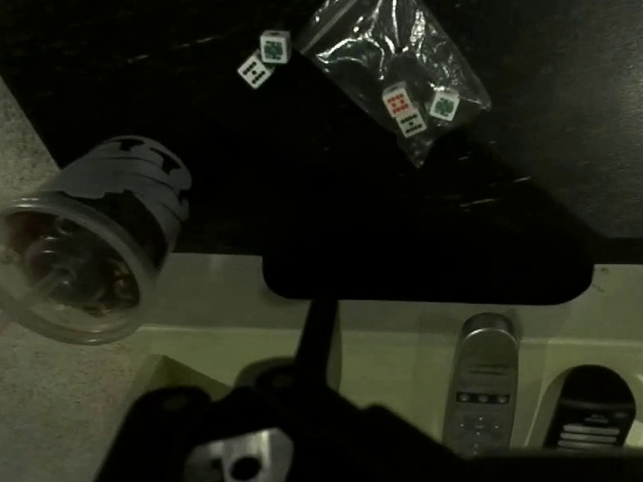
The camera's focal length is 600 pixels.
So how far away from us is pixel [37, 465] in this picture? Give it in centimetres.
Approximately 160.1 cm.
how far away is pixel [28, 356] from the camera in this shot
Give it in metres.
Approximately 1.377 m.
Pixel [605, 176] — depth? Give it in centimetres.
Approximately 39.6 cm.
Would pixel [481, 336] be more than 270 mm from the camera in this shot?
Yep.
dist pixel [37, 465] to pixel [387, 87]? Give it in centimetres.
Approximately 157.3 cm.
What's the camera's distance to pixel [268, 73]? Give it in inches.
Approximately 15.9 in.
